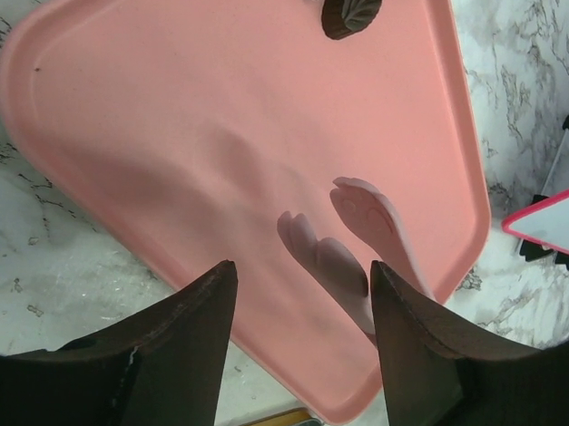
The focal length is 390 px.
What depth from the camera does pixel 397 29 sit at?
0.222 m

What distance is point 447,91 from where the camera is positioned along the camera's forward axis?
26.4 cm

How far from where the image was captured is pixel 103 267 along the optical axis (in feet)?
0.553

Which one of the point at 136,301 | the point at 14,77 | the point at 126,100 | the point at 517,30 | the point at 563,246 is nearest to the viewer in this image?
the point at 14,77

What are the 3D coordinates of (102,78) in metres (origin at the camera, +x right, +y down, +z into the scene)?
(-0.065, -0.048, 0.148)

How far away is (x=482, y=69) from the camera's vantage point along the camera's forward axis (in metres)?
0.288

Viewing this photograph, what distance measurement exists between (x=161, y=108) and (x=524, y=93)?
1.072 ft

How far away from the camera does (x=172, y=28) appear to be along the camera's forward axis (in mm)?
156

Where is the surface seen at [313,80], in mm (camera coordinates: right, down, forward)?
(15, -67, 199)

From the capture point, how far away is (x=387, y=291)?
0.111 metres

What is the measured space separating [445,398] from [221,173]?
0.475 ft

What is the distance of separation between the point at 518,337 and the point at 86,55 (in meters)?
0.591

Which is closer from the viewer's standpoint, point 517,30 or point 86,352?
point 86,352

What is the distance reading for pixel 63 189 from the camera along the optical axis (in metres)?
0.148

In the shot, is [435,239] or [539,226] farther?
[539,226]

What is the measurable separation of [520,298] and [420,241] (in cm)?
28.2

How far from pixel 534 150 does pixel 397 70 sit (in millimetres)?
241

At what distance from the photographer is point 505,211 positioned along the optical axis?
37.7cm

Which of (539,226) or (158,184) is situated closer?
(158,184)

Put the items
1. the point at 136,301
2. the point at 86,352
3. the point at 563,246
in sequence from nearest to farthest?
the point at 86,352 → the point at 136,301 → the point at 563,246

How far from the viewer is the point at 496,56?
0.963 ft

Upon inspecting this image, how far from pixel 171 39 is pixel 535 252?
41.8 cm

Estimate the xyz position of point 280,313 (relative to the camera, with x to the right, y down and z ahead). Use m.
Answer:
(-0.002, 0.059, 0.232)
